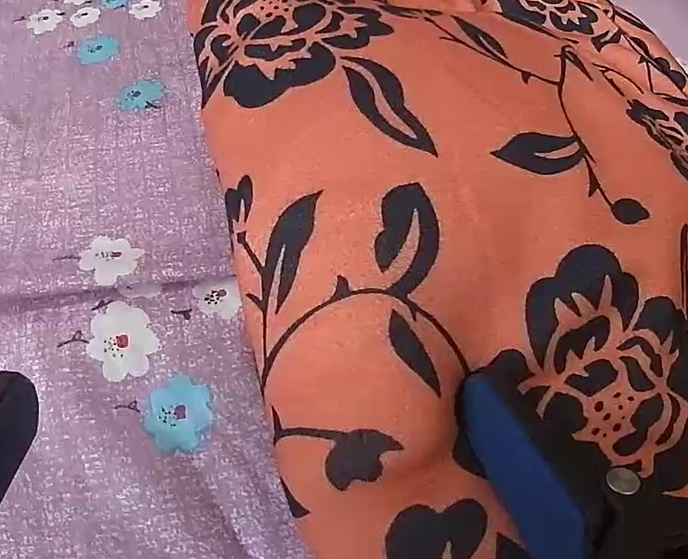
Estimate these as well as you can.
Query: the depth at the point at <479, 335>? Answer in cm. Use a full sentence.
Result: From where the picture was taken, the point at <479, 335> is about 11.4 cm away.
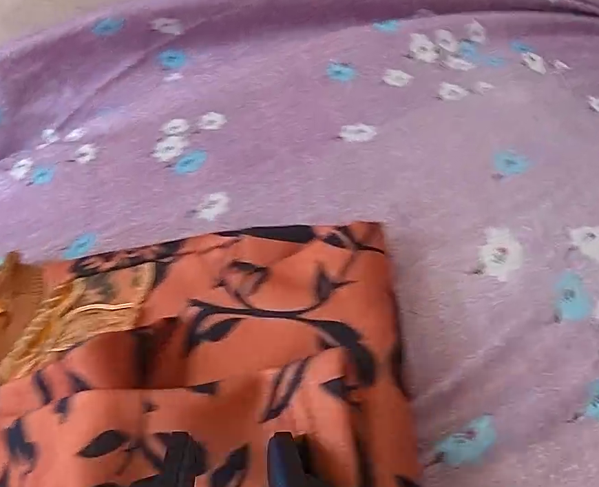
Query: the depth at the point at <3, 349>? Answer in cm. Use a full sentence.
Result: From where the picture was taken, the point at <3, 349> is about 18.9 cm away.
